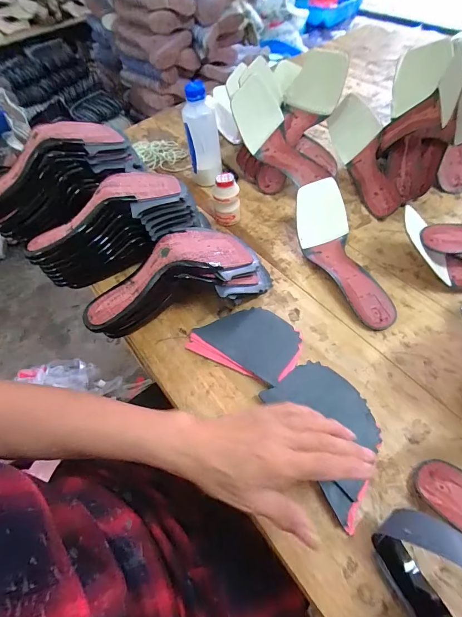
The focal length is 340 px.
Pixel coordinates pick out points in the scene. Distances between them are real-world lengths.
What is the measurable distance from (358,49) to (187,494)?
1267 millimetres

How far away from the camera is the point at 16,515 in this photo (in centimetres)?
21.6

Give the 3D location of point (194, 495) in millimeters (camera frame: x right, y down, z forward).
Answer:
(-49, 246, 459)

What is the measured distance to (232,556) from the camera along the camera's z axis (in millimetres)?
418

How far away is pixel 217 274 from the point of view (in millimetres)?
434

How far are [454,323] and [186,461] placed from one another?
0.387 meters

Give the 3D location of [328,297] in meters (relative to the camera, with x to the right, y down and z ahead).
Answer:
(0.138, -0.017, 0.483)

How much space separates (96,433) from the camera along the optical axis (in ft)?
0.974

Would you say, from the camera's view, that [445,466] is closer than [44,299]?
Yes

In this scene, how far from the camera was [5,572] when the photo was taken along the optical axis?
0.193 metres

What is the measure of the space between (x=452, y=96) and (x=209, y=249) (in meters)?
0.422

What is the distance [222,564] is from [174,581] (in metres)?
0.066

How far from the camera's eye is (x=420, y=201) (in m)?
0.583

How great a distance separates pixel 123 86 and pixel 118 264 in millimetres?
1797

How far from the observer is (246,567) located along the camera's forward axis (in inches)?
16.09

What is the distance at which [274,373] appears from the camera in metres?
0.409

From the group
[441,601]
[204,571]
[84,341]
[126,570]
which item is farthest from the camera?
[84,341]

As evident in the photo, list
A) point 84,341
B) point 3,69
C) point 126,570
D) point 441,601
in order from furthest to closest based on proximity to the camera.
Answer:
point 3,69 → point 84,341 → point 126,570 → point 441,601

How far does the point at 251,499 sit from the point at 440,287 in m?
0.391

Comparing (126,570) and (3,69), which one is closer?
(126,570)

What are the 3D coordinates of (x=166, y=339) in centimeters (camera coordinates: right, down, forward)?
(-8.8, 4.1, 45.9)

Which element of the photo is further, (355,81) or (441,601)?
(355,81)

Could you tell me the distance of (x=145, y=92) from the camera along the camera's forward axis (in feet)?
5.566
